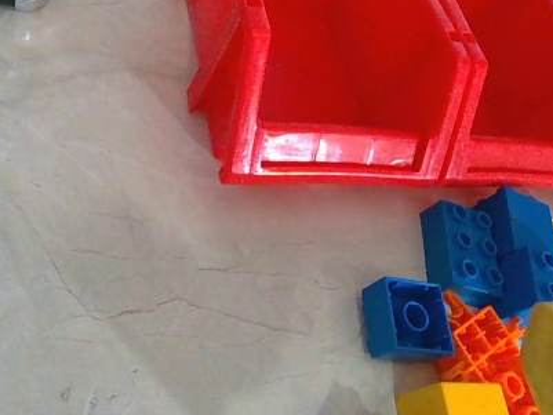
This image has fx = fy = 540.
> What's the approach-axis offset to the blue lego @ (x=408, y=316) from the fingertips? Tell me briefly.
The axial distance from the jaws to the blue lego @ (x=408, y=316) is 12 centimetres.
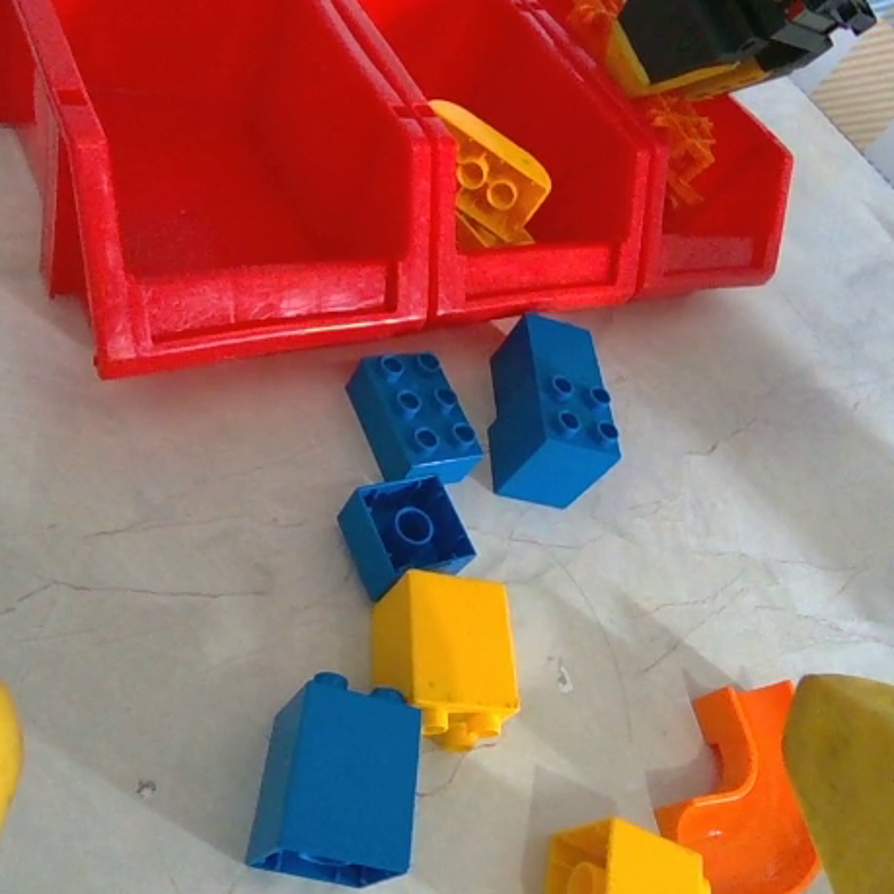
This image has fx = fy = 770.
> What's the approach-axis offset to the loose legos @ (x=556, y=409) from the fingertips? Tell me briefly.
The axial distance from the jaws to the loose legos @ (x=556, y=409) is 18 centimetres.
